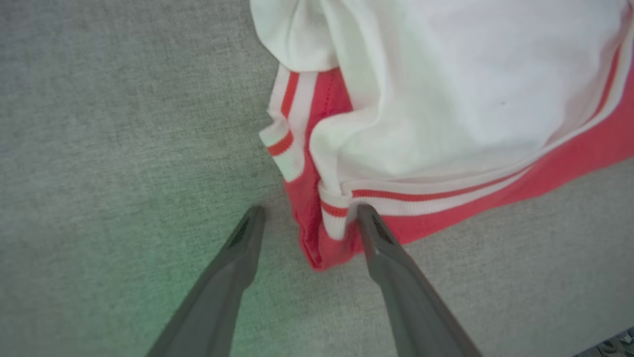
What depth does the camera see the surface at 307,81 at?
9.4 cm
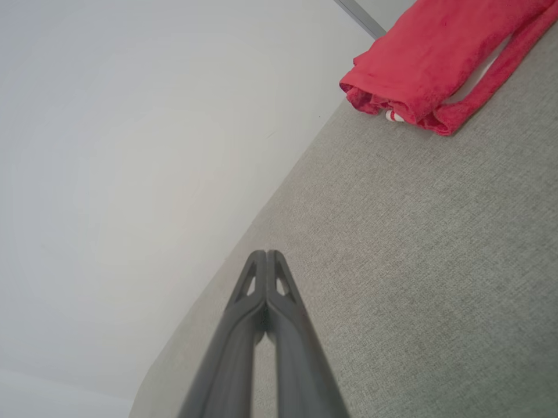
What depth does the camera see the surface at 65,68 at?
43.7 cm
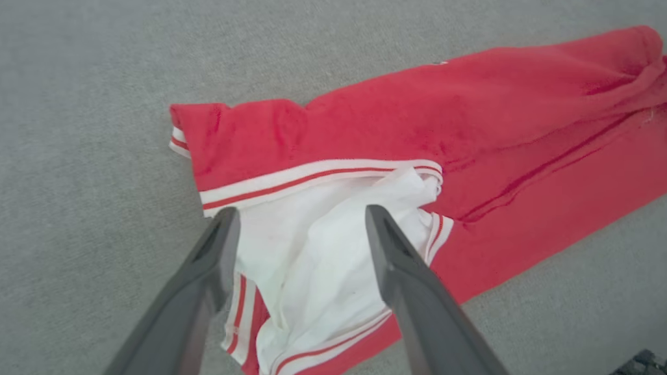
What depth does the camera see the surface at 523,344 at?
24.9 cm
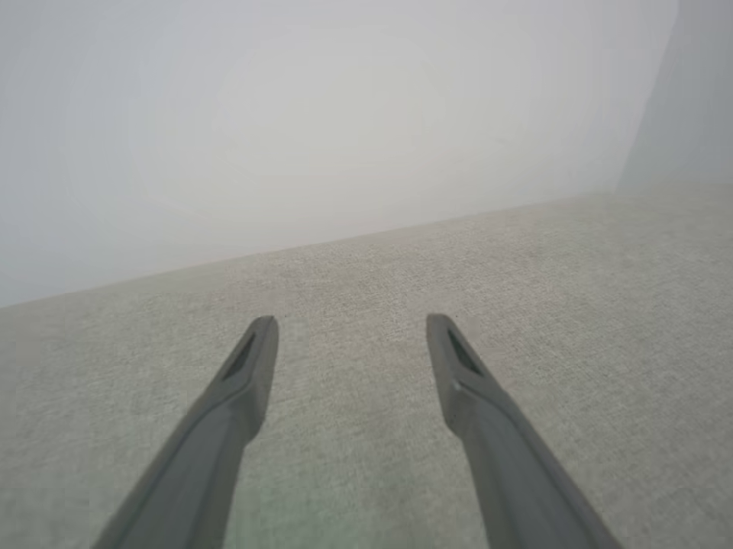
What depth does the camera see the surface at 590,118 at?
54.1 cm
